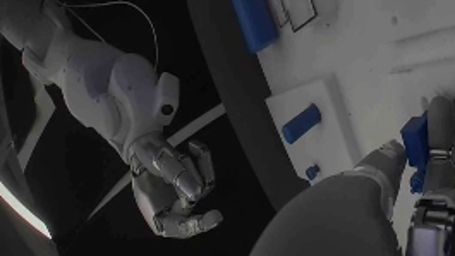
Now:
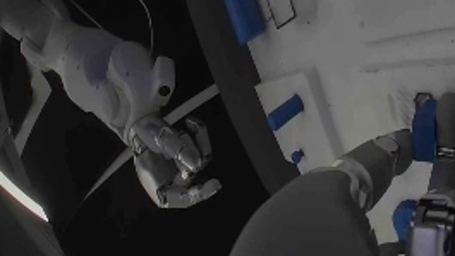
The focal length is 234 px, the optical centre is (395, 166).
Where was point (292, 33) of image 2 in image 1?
[308, 38]
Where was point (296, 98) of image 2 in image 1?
[312, 108]
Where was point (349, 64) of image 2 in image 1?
[375, 67]
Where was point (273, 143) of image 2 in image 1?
[285, 161]
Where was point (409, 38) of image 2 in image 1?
[448, 33]
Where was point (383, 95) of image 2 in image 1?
[417, 98]
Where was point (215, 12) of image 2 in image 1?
[222, 26]
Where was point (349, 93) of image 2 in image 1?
[374, 100]
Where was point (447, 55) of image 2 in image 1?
out of view
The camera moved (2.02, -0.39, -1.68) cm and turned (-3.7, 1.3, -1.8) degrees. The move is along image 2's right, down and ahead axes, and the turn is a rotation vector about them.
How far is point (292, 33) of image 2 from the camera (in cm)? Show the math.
In image 1: (308, 38)
Lens distortion: too large to triangulate
Depth by eye ≈ 19.9 cm
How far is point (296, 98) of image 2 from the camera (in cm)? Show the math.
In image 1: (312, 108)
Lens distortion: too large to triangulate
Depth by eye ≈ 21.7 cm
